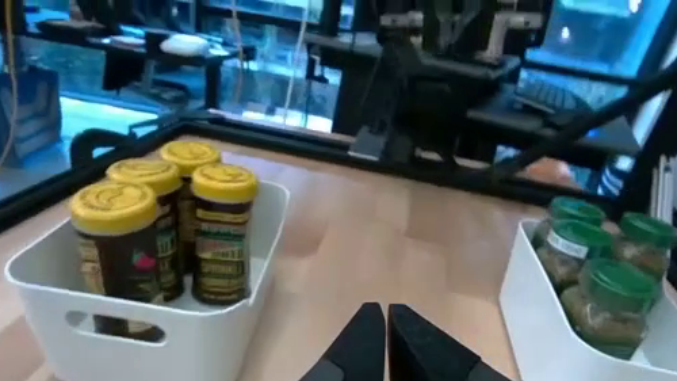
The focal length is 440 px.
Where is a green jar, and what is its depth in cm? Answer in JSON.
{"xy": [577, 239], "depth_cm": 32.1}
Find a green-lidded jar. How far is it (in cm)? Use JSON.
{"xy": [607, 304], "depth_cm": 27.0}
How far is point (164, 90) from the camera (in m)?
2.98
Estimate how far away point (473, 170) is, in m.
0.71
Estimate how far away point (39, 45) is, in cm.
276.5
